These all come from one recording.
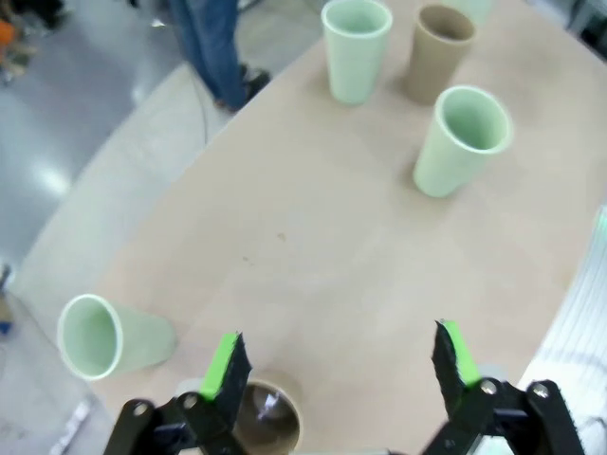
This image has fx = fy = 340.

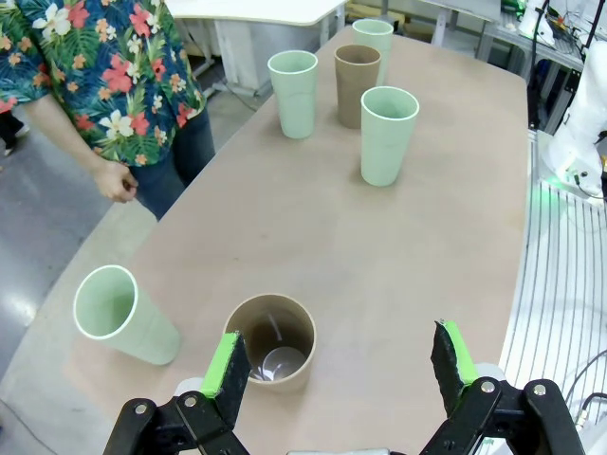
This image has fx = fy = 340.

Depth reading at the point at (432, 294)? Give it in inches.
19 in

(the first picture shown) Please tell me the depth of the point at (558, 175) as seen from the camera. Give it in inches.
19 in

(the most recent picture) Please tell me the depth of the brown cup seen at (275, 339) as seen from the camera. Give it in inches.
16 in

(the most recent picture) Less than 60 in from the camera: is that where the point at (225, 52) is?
No

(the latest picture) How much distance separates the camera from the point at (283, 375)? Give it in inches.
16 in

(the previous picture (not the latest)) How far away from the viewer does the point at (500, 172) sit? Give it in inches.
19 in

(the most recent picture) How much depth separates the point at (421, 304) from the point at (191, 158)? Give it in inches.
21 in

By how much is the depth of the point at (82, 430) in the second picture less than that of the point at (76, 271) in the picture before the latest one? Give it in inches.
12 in

